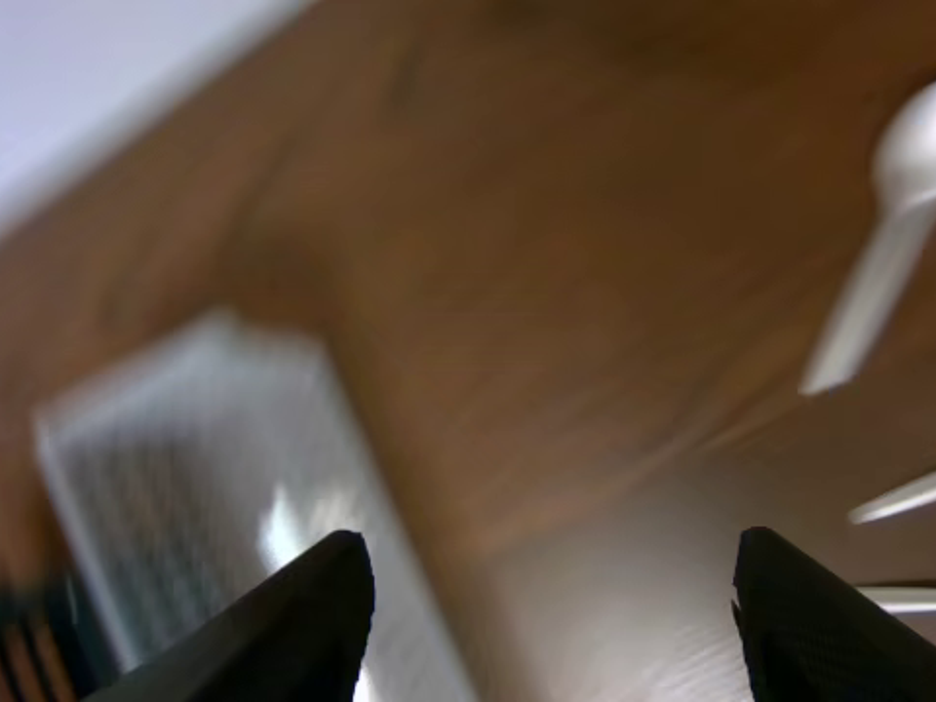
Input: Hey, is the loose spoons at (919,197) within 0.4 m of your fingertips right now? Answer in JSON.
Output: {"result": true}
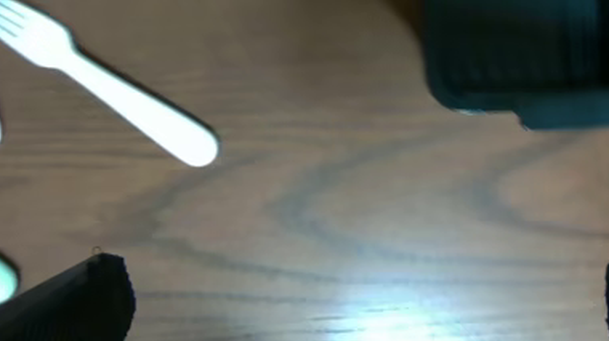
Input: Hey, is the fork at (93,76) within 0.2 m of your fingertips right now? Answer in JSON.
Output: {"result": false}
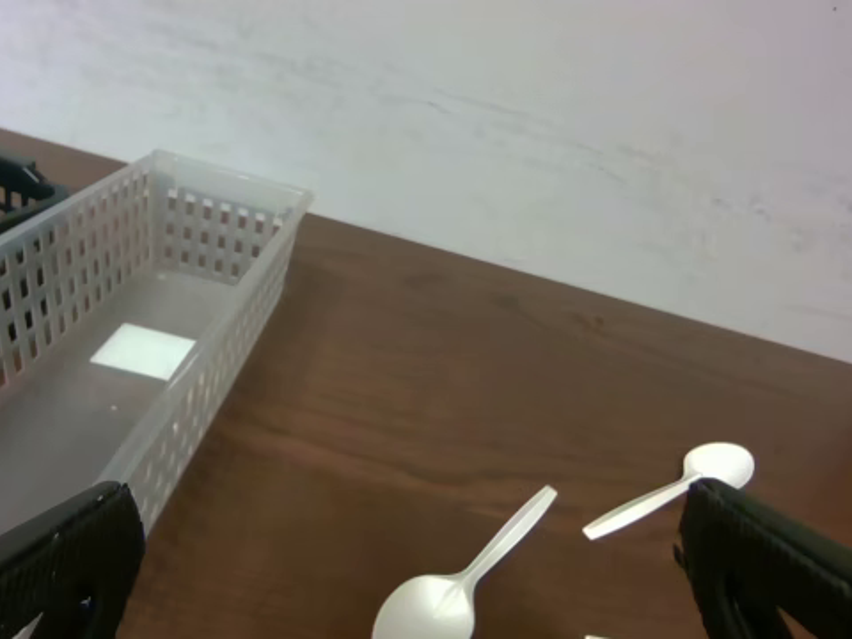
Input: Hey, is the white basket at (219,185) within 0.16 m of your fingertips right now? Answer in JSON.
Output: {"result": false}
